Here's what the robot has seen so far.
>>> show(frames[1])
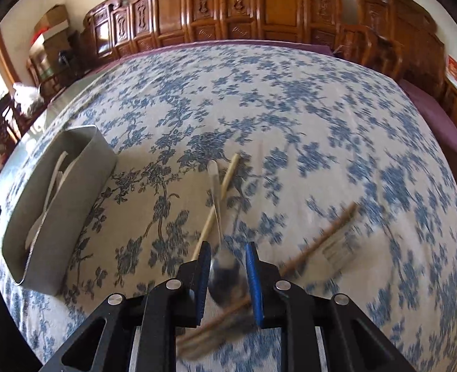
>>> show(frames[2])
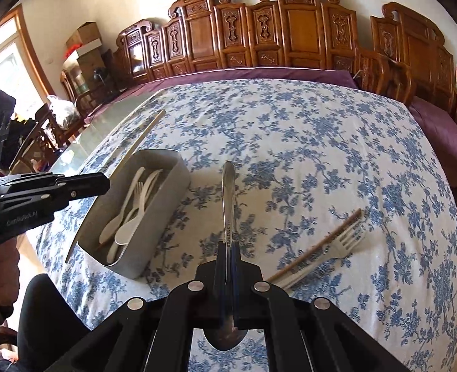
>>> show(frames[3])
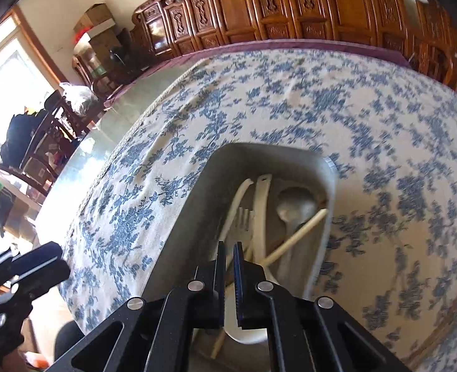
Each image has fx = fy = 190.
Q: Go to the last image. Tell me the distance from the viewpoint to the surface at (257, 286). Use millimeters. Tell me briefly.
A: Maybe 76 mm.
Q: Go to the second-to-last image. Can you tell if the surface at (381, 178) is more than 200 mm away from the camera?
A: Yes
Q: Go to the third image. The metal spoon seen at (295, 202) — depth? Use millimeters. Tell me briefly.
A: 192 mm or so.
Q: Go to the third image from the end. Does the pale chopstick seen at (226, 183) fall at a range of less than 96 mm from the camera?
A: No
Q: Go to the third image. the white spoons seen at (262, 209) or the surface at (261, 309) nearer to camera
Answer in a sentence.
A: That would be the surface at (261, 309).
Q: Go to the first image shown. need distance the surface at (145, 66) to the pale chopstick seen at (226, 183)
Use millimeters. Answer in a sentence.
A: I get 507 mm.
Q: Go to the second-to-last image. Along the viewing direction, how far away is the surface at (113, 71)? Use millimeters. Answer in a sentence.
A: It's 1496 mm away.
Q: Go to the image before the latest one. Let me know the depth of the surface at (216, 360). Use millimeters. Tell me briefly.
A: Depth: 145 mm.
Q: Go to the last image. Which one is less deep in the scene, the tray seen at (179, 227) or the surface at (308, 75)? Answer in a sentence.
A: Pretty sure it's the tray seen at (179, 227).
